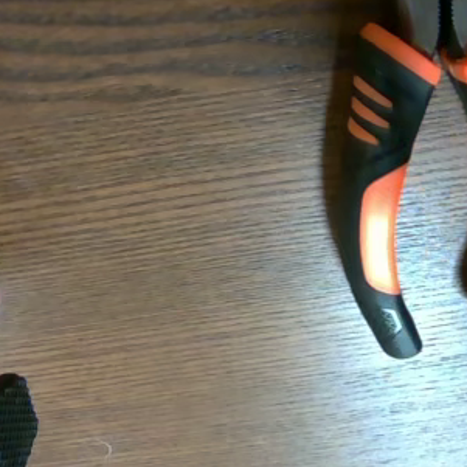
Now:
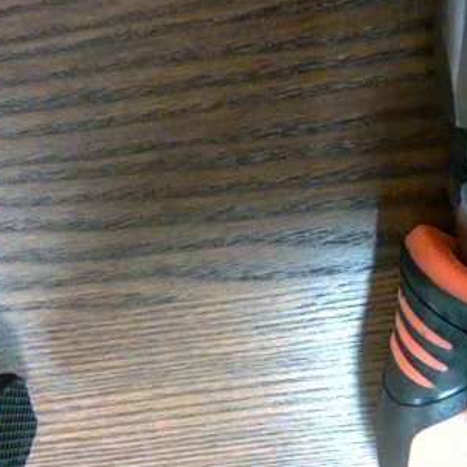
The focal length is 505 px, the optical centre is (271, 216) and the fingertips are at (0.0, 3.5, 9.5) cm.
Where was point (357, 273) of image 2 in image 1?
[323, 71]
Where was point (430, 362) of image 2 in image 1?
[377, 121]
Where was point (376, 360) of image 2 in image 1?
[335, 154]
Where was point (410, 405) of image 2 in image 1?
[362, 165]
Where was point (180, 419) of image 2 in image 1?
[179, 210]
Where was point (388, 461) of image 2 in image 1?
[345, 224]
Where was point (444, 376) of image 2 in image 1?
[387, 133]
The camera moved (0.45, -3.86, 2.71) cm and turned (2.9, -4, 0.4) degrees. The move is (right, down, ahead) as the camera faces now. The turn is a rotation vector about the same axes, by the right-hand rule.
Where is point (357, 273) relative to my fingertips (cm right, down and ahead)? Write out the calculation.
Match in image 1: (323, 71)
Lens distortion: small
Corrected for the turn = (323, 71) rotated by (-2.9, 4, -0.4) degrees = (357, 97)
Disparity in y = 97 - 273 = -176 px
Pixels from centre = 97 - 216 = -119 px
Depth = (focal length * move down - pixels from centre * move ahead) / disparity = (505 * (-3.86) - (-119) * 2.71) / (-176) = (-1949.3 - (-322.49)) / (-176) = -1626.81 / (-176) = 9.2 cm
Right of the camera = (x - centre x) * depth / focal length = (357 - 271) * 9.2 / 505 = 1.6 cm
Down from the camera = (y - centre y) * depth / focal length = (273 - 216) * 9.2 / 505 = 1.0 cm
From the fingertips = (right, down, depth) - fingertips = (1.6, 1.0, 9.2) - (0.0, 3.5, 9.5) = (1.6, -2.5, -0.3) cm
Between the fingers? no
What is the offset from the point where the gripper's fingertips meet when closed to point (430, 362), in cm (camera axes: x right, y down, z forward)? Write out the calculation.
Match in image 1: (377, 121)
Lens distortion: small
Corrected for the turn = (377, 121) rotated by (-2.9, 4, -0.4) degrees = (413, 145)
Disparity in y = 145 - 362 = -217 px
Pixels from centre = 145 - 216 = -71 px
Depth = (focal length * move down - pixels from centre * move ahead) / disparity = (505 * (-3.86) - (-71) * 2.71) / (-217) = (-1949.3 - (-192.41)) / (-217) = -1756.89 / (-217) = 8.1 cm
Right of the camera = (x - centre x) * depth / focal length = (430 - 271) * 8.1 / 505 = 2.6 cm
Down from the camera = (y - centre y) * depth / focal length = (362 - 216) * 8.1 / 505 = 2.3 cm
From the fingertips = (right, down, depth) - fingertips = (2.6, 2.3, 8.1) - (0.0, 3.5, 9.5) = (2.6, -1.2, -1.4) cm
Between the fingers? maybe
